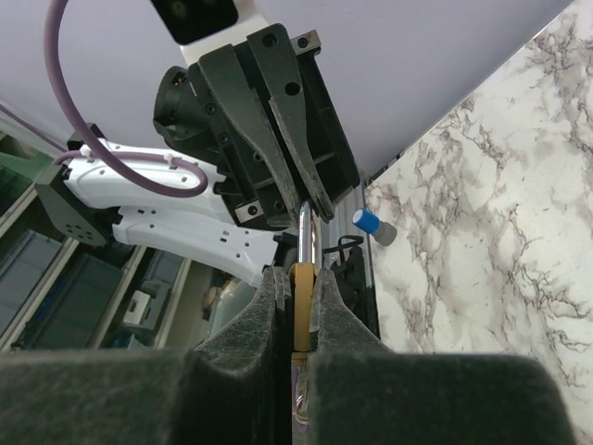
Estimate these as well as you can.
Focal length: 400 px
How far does the camera sit from the spot at (x=165, y=331) (cm)? Tell me briefly. -> The depth of the spot at (x=165, y=331) is 224.6 cm.
Please determine whether the spot at (x=253, y=266) is closer to the camera than the spot at (x=157, y=326). -> yes
Am I right that the spot at (x=493, y=190) is closer to the camera than the spot at (x=340, y=184), or not? -> no
In the actual world, the spot at (x=165, y=331) is how far from the spot at (x=340, y=184) (cm)? Use a full sentence. -> A straight line from the spot at (x=165, y=331) to the spot at (x=340, y=184) would be 224.3 cm long.
